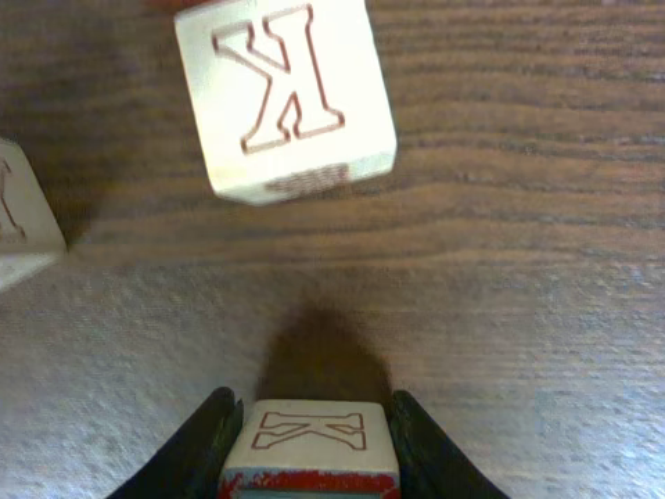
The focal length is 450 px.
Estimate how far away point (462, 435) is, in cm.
9.7
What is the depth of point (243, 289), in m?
0.104
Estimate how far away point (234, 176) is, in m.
0.072
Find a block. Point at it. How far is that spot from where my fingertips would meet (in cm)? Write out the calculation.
Where the fingertips would meet: pixel (308, 413), depth: about 9.5 cm
Block: pixel (277, 54), depth: about 6.9 cm
Forward = object depth - fingertip depth = 6.9 - 9.5 = -2.6 cm
Right of the fingertips: about -0.5 cm
Down from the fingertips: about -6.5 cm
Total distance = sqrt(forward^2 + right^2 + down^2) = sqrt((-2.6)^2 + (-0.5)^2 + (-6.5)^2) = 7.0 cm
